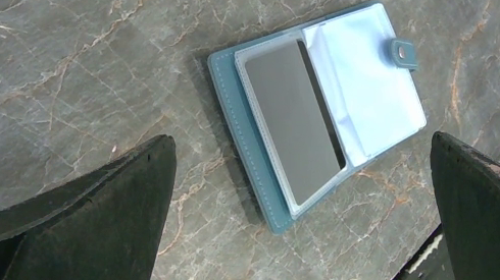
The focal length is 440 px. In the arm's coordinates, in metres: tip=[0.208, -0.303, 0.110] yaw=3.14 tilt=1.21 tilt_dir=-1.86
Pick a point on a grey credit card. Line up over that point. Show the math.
Grey credit card: at (286, 91)
Spot straight below the gripper: (185, 162)
Gap right in the image ≈ 0.053 m
Gap up in the image ≈ 0.041 m
Image right, in the arm's axes = (cos(yaw), sin(yaw)) = (cos(3.14), sin(3.14)) = (-1.000, 0.002)
Image up, in the arm's axes = (-sin(yaw), cos(yaw)) = (-0.002, -1.000)
Move = gap right * image right + gap up * image up = 0.053 * (-1.000, 0.002) + 0.041 * (-0.002, -1.000) = (-0.053, -0.041) m
Goal = tip + move = (0.208, -0.303) + (-0.053, -0.041) = (0.155, -0.344) m
Length of the move = sqrt((-0.053)^2 + (-0.041)^2) = 0.067 m
Lined up before the move (within 0.02 m)? 0.067 >= 0.02, so no
